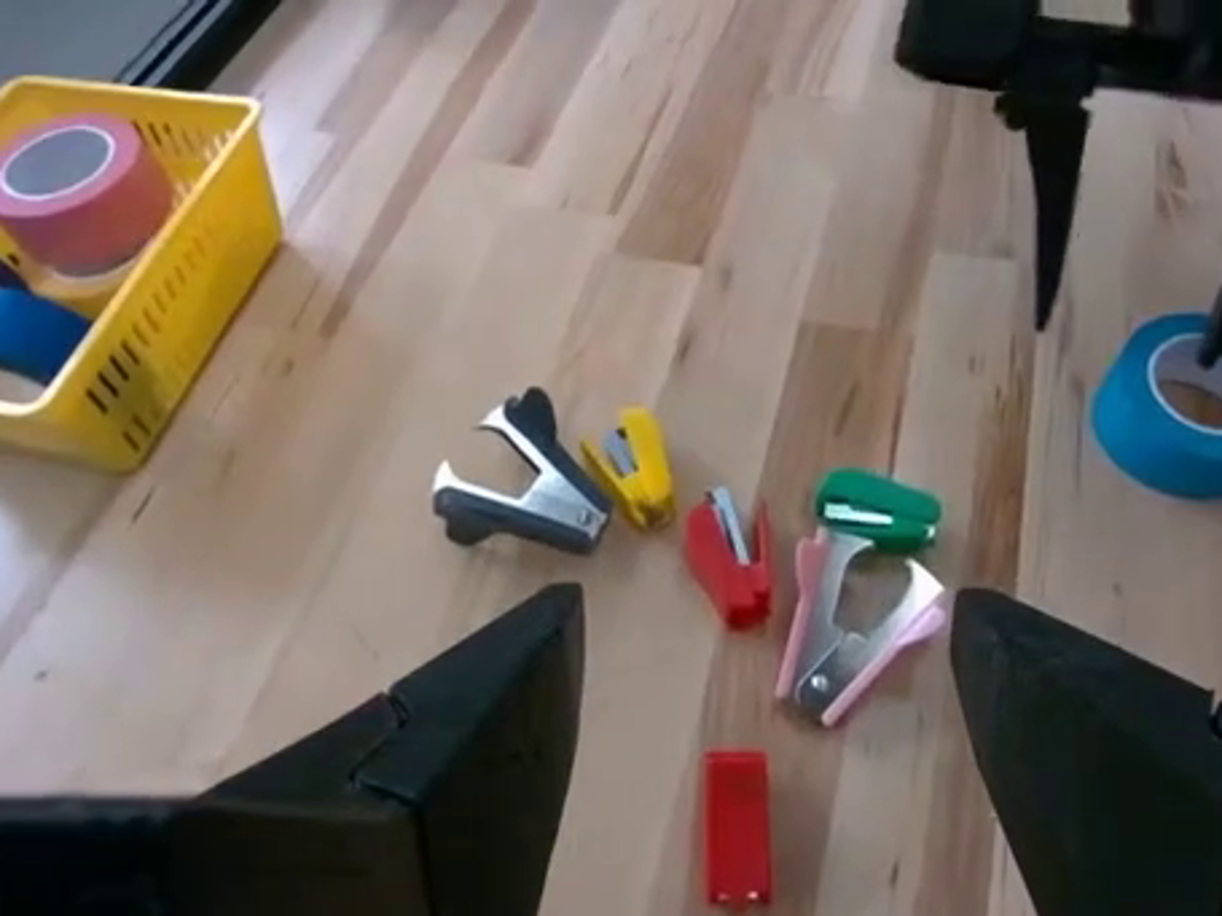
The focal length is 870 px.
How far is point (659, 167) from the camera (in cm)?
38.8
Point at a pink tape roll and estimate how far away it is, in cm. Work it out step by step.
Position in the image: (76, 192)
Endpoints: (22, 247), (136, 133)
Apparent size = √((136 - 22)² + (247 - 133)²) = 161 px
Physical size ≈ 6.0 cm
Depth = focal length · physical size / apparent size = 870 · 6.0 / 161 = 32.4 cm
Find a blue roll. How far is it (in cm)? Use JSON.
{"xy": [1199, 460], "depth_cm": 27.6}
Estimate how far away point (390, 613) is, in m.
0.282
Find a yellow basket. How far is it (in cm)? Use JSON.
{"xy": [92, 420], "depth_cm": 28.4}
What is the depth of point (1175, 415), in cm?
27.8
